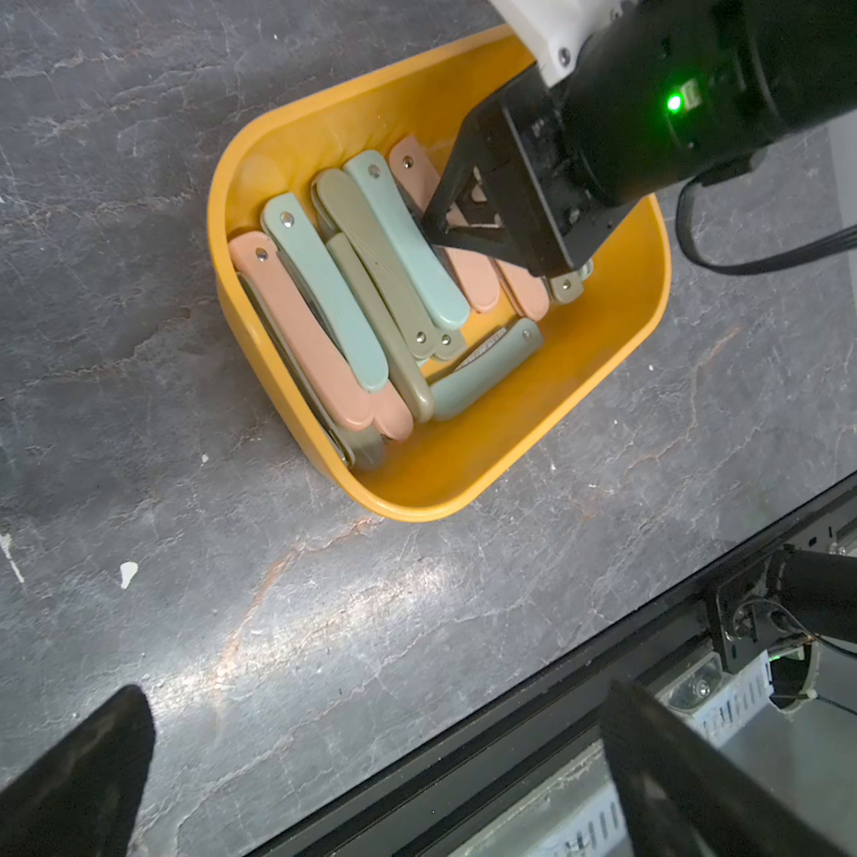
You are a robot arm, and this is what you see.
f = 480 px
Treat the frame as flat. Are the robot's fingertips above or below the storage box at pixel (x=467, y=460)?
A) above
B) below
B

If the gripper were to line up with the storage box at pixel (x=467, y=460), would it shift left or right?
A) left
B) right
B

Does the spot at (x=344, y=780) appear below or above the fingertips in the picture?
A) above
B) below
B

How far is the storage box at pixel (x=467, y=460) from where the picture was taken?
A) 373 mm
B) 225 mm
B

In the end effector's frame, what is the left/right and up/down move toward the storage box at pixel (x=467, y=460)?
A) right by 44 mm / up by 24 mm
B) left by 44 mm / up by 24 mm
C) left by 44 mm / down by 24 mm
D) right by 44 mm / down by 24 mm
D

